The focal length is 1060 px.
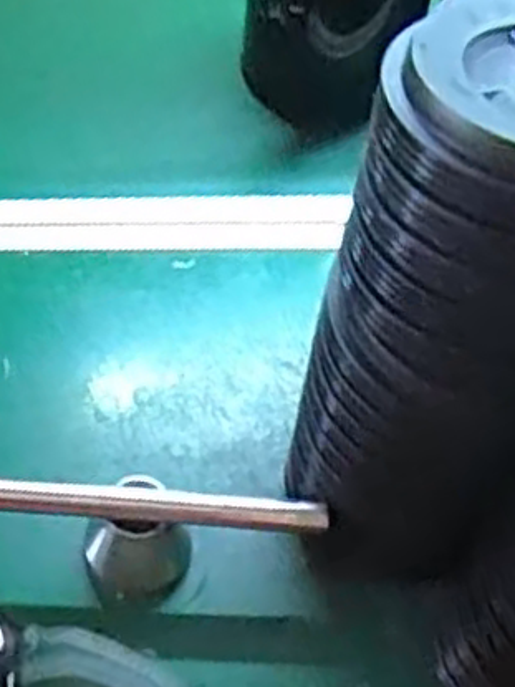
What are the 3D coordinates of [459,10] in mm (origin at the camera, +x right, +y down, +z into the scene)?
(75, -125, 433)

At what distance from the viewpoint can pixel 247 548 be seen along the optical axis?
0.62 meters

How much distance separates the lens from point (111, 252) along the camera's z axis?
2.414 feet

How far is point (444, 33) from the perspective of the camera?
1.393 ft

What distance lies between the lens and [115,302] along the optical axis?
0.71m

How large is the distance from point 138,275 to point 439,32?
1.120 feet

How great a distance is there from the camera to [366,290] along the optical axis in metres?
0.48

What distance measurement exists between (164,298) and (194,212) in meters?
0.07

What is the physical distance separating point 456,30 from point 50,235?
38.2 centimetres

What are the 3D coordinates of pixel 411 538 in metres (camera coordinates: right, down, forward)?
(0.084, 0.109, 0.594)

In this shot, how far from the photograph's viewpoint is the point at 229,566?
606 millimetres

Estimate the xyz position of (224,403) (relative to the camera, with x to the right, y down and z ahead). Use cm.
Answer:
(-2.2, 3.8, 66.8)

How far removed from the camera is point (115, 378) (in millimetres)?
674

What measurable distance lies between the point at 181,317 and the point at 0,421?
0.14m

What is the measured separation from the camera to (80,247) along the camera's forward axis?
74.0 centimetres

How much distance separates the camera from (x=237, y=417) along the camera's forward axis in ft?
2.17

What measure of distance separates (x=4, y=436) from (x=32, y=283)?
4.65 inches
